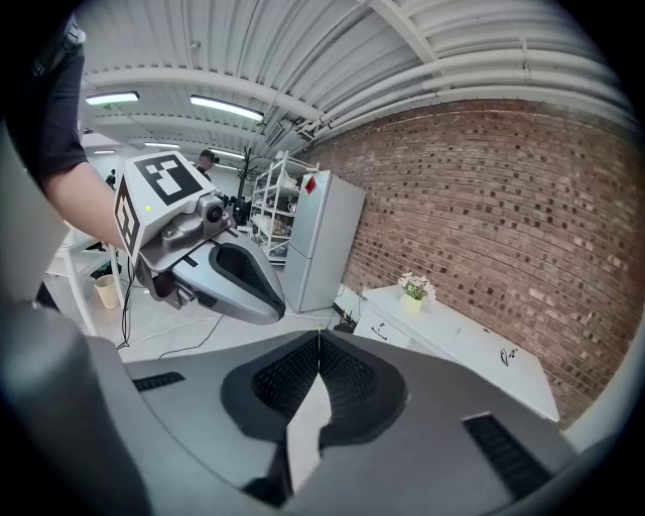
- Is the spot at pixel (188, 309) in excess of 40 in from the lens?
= Yes
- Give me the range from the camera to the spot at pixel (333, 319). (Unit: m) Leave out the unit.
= 1.737
